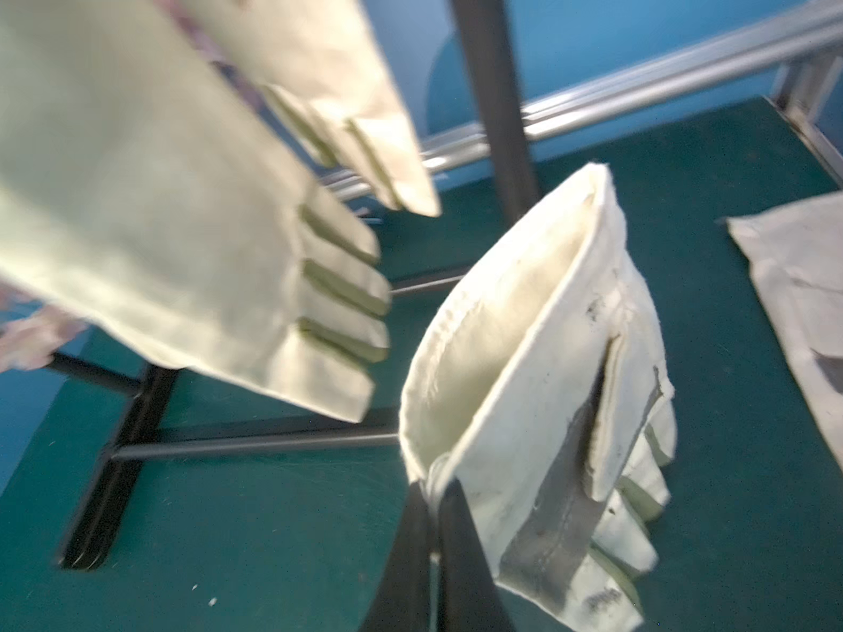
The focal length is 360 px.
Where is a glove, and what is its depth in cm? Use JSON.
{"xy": [103, 177], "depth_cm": 13.5}
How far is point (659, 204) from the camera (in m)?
0.39
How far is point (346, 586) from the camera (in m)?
0.32
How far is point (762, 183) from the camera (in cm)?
36.0
